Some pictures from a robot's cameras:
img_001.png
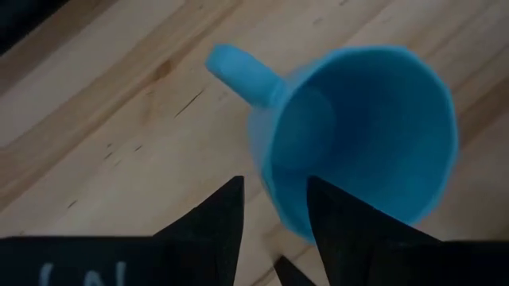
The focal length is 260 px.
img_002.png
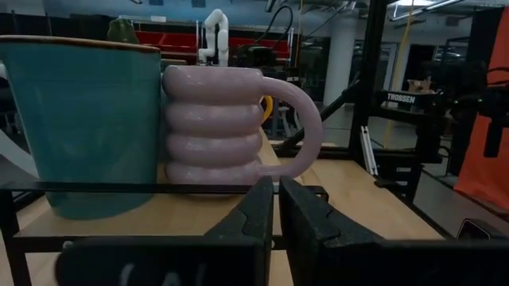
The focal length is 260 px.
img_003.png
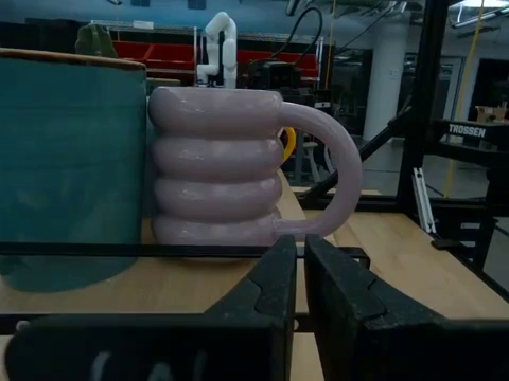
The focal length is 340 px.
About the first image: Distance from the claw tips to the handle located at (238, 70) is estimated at 52 mm.
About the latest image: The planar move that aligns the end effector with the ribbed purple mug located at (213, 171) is 44 mm to the left and 2 mm up.
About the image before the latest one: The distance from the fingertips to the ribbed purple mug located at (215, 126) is 96 mm.
